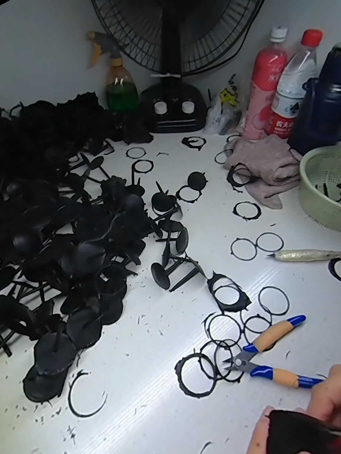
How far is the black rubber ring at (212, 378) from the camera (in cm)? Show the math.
Edges: (196, 352), (197, 398)
Real size ≈ 5.6 cm
Apparent size = √((197 − 196)² + (398 − 352)²) = 46 px
Focal length ≈ 250 px
Depth = focal length × real size / apparent size = 250 × 5.6 / 46 = 30.4 cm
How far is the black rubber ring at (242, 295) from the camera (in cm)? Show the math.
Edges: (213, 272), (246, 308)
Real size ≈ 7.2 cm
Apparent size = √((246 − 213)² + (308 − 272)²) = 49 px
Depth = focal length × real size / apparent size = 250 × 7.2 / 49 = 36.7 cm
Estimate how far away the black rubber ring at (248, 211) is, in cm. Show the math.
Edges: (232, 211), (261, 211)
Real size ≈ 5.6 cm
Apparent size = 261 − 232 = 29 px
Depth = focal length × real size / apparent size = 250 × 5.6 / 29 = 48.3 cm
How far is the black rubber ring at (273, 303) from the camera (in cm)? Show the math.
Edges: (257, 301), (289, 301)
Real size ≈ 4.6 cm
Apparent size = 289 − 257 = 32 px
Depth = focal length × real size / apparent size = 250 × 4.6 / 32 = 35.9 cm
